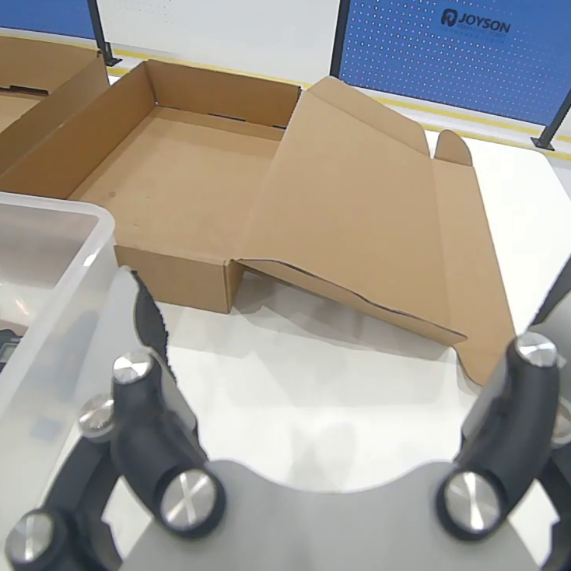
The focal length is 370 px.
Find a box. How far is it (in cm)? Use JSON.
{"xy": [341, 204], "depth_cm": 35.7}
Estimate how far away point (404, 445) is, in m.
0.268
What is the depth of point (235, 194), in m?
0.424
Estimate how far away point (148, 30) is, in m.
2.272
